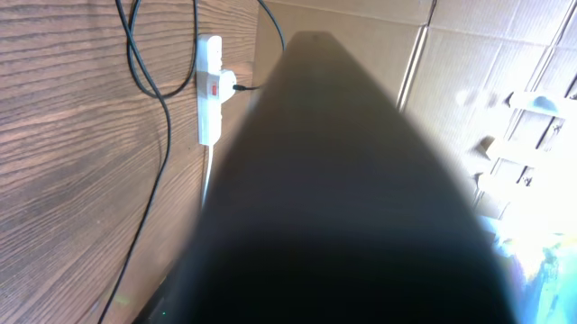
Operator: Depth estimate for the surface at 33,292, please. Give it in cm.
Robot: About 27.7 cm.
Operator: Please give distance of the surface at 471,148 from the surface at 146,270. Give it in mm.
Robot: Approximately 878 mm.
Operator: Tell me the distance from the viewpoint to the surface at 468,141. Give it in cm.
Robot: It's 84.3 cm away.
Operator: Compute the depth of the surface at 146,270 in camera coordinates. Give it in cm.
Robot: 47.8 cm.
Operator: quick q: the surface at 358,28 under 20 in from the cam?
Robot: No
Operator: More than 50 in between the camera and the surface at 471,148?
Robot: No
